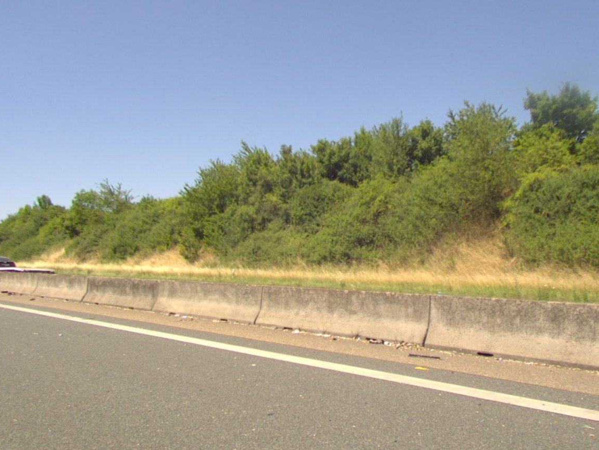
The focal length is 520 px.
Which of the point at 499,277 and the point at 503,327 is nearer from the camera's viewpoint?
the point at 503,327

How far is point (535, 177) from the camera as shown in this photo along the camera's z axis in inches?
1200

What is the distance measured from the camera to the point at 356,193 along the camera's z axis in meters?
43.8

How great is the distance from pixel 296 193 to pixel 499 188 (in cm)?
1695

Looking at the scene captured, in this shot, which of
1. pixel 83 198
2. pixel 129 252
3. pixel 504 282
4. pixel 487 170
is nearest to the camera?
pixel 504 282

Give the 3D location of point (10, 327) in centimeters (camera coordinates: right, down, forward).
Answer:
(-584, 202, 1081)

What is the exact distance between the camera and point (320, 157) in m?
49.7

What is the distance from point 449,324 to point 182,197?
2144 inches

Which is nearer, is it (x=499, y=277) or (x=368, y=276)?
(x=499, y=277)

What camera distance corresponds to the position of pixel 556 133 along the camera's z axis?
37.2 m

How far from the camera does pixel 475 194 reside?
36841 millimetres

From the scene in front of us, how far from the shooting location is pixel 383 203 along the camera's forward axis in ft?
124

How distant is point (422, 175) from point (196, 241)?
2166 centimetres

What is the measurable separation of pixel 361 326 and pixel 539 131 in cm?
3307

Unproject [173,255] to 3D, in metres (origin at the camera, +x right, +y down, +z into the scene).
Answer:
(-12.67, 3.04, 53.46)

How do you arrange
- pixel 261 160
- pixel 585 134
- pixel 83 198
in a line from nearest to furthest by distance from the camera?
pixel 585 134 < pixel 261 160 < pixel 83 198

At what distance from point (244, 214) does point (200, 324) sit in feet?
121

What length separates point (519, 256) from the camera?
2892 cm

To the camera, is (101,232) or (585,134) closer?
(585,134)

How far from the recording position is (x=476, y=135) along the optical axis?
112 ft

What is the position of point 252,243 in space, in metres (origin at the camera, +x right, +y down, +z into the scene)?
(-3.79, 1.46, 42.96)

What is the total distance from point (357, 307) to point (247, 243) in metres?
35.6

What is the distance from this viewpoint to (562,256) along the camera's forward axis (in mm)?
26535
